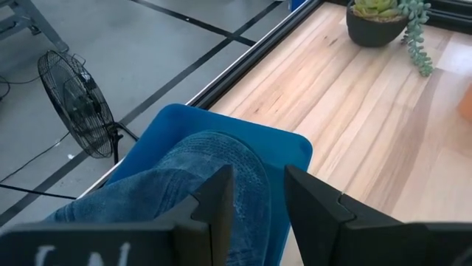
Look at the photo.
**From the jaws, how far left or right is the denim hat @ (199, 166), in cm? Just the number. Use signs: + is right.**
-4.8

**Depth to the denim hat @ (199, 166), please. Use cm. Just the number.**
23.1

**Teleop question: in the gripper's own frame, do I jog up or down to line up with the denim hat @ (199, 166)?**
down

